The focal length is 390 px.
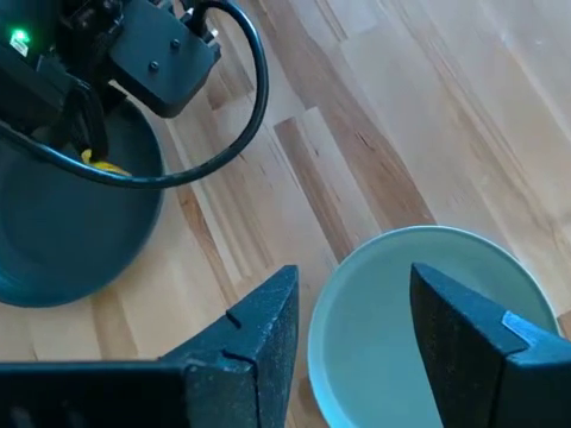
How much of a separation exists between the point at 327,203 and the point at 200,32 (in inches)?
6.33

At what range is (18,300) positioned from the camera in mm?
329

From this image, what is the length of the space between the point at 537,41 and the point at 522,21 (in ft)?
0.075

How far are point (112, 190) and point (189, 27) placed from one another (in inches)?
6.87

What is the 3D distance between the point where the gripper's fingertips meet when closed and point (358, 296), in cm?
20.9

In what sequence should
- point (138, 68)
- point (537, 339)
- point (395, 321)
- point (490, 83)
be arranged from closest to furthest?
point (537, 339), point (138, 68), point (395, 321), point (490, 83)

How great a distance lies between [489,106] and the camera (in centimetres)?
32.3

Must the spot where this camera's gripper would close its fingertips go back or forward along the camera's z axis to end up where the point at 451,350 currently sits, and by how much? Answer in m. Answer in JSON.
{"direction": "back", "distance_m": 0.032}

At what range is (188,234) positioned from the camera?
13.56 inches

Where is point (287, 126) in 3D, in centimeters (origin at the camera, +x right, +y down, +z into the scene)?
(0.2, -7.9, 35.0)

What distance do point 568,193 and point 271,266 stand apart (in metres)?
0.254

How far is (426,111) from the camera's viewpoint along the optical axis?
0.332 metres

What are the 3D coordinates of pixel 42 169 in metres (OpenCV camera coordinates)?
(-0.223, -0.041, 0.374)

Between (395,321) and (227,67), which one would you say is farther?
(227,67)

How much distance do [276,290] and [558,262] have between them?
30.0cm

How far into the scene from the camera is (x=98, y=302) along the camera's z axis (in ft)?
1.131

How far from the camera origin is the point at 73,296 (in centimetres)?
32.5

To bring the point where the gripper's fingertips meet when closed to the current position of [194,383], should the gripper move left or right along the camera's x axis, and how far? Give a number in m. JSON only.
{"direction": "left", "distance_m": 0.029}

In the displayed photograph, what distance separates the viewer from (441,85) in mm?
334

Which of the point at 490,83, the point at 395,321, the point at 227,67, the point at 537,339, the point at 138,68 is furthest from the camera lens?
the point at 227,67

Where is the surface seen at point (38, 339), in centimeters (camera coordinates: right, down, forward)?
(-21.0, 10.8, 34.7)

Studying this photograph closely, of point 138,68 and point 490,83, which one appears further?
point 490,83

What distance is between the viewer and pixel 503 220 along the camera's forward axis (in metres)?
0.302

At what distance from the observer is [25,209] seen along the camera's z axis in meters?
0.368

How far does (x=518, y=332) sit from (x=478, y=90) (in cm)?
32.2

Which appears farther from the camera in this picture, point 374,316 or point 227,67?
point 227,67

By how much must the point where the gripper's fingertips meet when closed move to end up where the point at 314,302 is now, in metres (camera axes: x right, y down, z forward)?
(0.004, 0.054, 0.207)
